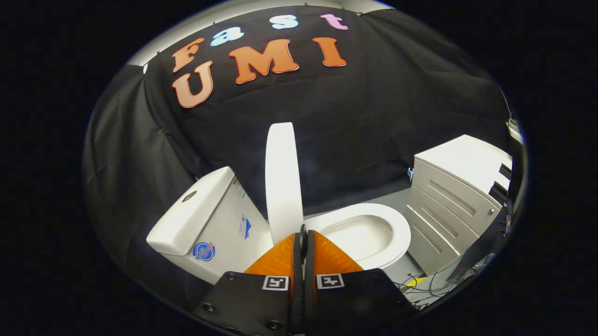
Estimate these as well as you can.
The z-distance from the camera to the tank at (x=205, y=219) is 0.235m.
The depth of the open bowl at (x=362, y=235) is 0.547m.
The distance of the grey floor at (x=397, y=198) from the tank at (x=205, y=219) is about 1.392m.
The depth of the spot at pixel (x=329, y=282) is 0.061m.
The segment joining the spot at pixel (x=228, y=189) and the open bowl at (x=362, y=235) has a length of 0.535m.
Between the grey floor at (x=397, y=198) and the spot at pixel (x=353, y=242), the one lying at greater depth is the grey floor at (x=397, y=198).
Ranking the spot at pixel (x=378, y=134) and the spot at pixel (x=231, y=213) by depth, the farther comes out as the spot at pixel (x=378, y=134).
